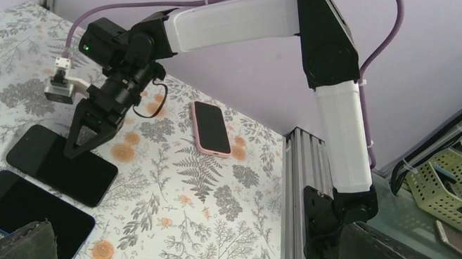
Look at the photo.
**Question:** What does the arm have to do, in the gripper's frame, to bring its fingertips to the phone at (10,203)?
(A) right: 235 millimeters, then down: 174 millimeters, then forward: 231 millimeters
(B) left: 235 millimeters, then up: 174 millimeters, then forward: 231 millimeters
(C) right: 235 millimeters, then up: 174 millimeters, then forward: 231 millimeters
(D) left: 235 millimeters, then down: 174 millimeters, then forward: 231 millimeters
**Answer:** D

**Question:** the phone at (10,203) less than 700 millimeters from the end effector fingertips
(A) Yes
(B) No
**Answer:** A

